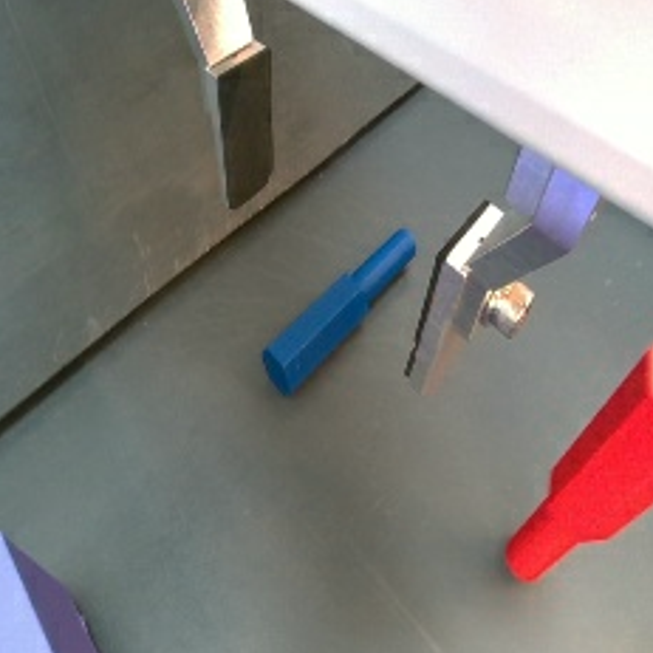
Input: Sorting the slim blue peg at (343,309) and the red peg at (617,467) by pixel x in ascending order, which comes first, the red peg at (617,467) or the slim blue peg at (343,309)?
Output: The slim blue peg.
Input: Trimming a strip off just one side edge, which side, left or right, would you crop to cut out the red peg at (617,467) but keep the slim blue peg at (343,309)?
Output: Right.
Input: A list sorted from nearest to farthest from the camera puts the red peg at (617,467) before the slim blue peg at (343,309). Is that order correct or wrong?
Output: Correct.
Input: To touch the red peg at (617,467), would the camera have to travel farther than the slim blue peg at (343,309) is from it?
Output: No.
